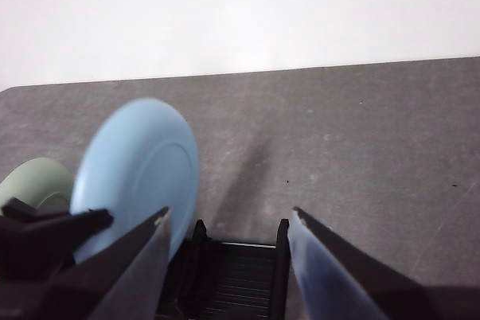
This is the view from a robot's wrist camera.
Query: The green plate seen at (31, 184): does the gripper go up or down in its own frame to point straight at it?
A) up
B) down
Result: B
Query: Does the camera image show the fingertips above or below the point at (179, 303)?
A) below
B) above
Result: B
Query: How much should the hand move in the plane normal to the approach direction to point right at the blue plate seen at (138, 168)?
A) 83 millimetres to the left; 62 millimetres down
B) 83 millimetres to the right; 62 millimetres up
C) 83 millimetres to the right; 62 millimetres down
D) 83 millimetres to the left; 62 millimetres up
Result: A
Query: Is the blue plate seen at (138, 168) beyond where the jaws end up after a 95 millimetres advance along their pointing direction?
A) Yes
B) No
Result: A
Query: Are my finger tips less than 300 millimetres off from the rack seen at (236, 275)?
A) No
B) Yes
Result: A
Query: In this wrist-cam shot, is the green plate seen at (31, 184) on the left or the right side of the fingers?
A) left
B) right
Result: A
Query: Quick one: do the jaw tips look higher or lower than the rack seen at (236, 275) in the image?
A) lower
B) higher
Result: B
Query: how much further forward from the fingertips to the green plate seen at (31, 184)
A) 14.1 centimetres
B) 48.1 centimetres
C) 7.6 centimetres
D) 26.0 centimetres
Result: D
